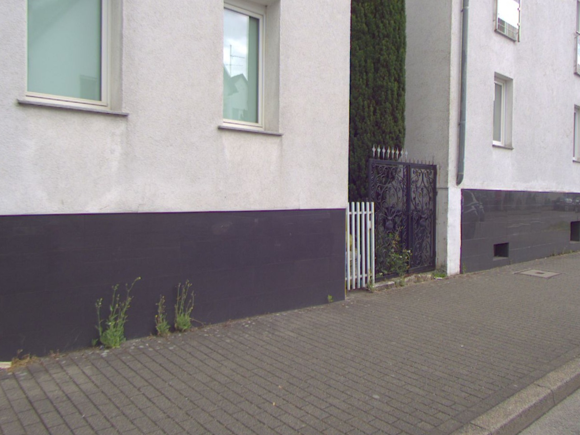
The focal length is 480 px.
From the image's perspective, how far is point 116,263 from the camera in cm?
417

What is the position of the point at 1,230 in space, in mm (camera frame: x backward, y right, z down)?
(-3570, -2168, 90)

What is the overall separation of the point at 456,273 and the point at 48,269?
6.56 metres

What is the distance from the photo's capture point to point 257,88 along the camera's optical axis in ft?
18.2

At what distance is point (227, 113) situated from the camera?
5.22m

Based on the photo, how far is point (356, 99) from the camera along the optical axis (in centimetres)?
741

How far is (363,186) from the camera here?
7595 mm

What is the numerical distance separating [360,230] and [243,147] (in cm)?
237

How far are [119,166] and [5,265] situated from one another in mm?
1172

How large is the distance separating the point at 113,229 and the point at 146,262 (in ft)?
1.40

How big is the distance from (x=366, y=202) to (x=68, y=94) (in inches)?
161

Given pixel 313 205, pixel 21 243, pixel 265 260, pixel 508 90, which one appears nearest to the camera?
pixel 21 243

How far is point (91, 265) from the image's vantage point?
158 inches

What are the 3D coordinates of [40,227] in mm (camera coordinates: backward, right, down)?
(-3725, -1955, 71)

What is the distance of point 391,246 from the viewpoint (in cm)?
738

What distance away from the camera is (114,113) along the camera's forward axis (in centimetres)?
413

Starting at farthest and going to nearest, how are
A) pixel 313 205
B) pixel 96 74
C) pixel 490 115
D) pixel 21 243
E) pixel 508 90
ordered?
pixel 508 90, pixel 490 115, pixel 313 205, pixel 96 74, pixel 21 243

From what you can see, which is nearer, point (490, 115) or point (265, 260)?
point (265, 260)

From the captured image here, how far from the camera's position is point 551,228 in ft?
36.7

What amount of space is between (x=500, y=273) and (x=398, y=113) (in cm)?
346

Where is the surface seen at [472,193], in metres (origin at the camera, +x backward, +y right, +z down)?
(-8.68, 3.34, -0.42)

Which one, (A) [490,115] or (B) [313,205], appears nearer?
(B) [313,205]

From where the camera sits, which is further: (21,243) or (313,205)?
(313,205)
